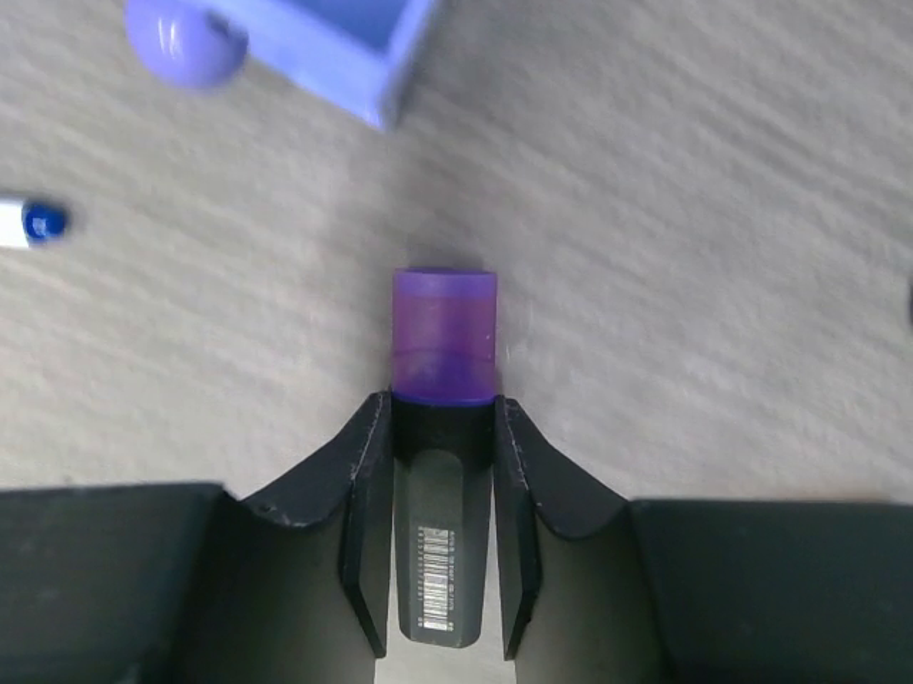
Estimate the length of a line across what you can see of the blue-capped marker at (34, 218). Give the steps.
Real size ≈ 1.1 cm
Opposite edges: (34, 201), (34, 247)
Size in pixels = 247 - 201 = 46 px
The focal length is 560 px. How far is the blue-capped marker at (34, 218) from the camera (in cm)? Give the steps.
Distance from the camera = focal length × real size / size in pixels = 560 × 1.1 / 46 = 13.4 cm
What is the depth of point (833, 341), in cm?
15.7
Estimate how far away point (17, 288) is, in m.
0.139
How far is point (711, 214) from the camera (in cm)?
14.5
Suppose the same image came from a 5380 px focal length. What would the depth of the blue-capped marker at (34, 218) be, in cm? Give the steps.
Distance from the camera = focal length × real size / size in pixels = 5380 × 1.1 / 46 = 128.7 cm
